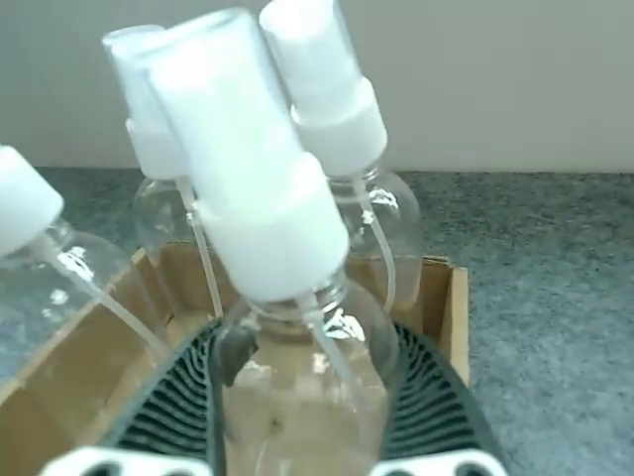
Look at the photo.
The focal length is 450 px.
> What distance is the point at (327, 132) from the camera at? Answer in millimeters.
109mm
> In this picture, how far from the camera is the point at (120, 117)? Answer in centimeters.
38.6cm
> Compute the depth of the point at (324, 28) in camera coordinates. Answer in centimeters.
9.5cm
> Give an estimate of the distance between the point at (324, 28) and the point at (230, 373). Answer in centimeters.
7.7cm
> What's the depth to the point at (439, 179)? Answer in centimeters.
32.4cm
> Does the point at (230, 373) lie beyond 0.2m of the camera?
no
